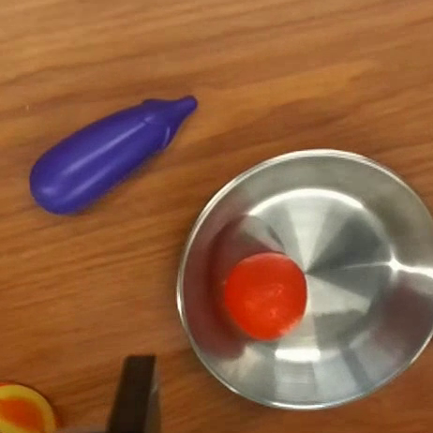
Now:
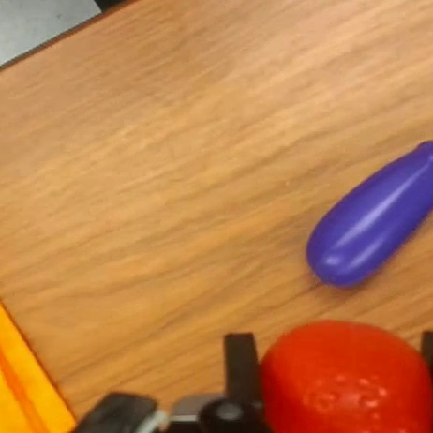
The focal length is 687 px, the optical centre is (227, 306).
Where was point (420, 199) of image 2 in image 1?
[133, 152]
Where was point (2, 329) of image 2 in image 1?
out of view
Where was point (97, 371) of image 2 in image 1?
out of view
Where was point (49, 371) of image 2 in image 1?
out of view
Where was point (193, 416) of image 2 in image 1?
on the gripper
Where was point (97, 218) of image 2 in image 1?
out of view
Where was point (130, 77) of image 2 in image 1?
out of view
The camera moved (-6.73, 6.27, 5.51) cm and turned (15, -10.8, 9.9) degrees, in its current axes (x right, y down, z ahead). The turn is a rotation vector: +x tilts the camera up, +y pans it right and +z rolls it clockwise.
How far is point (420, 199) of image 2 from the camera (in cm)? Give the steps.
Match in image 1: (133, 152)
Lens distortion: small
Corrected for the turn = (133, 152) rotated by (-15, 10.8, -9.9) degrees = (255, 341)
Parallax in x = 255 - 420 = -165 px
Pixels from centre = 255 - 227 = 28 px
Depth = (focal length * move right - pixels from centre * move ahead) / parallax = (687 * (-6.73) - 28 * 5.51) / (-165) = (-4623.51 - 154.28) / (-165) = -4777.79 / (-165) = 29.0 cm
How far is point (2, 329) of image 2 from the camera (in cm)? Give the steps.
Match in image 1: out of view, so can't triangulate
Estimated depth: about 31.6 cm
